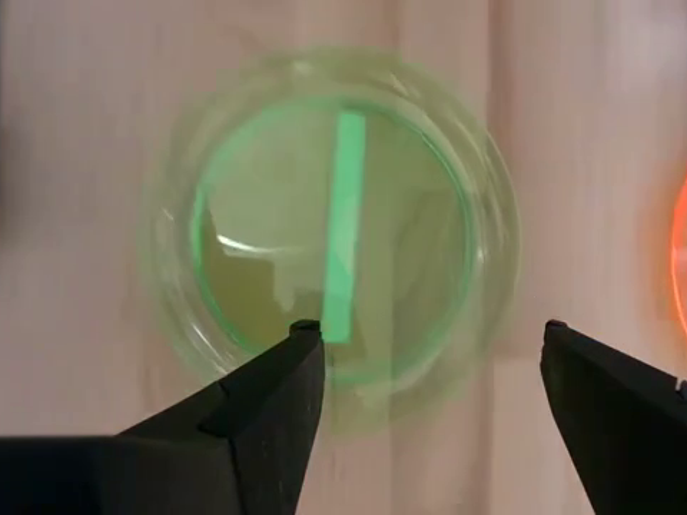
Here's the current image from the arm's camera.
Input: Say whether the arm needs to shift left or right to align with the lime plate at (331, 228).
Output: left
